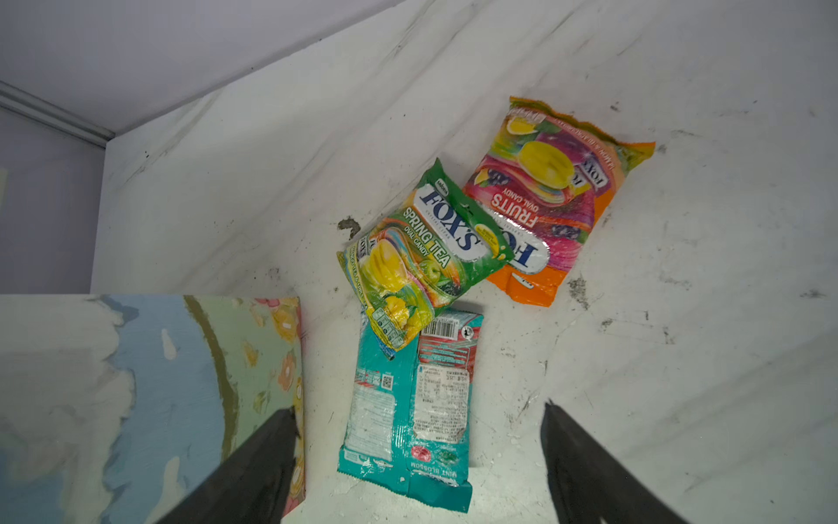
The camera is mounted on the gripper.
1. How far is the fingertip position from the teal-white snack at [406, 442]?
20.2 centimeters.
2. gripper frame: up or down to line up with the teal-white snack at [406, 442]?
Down.
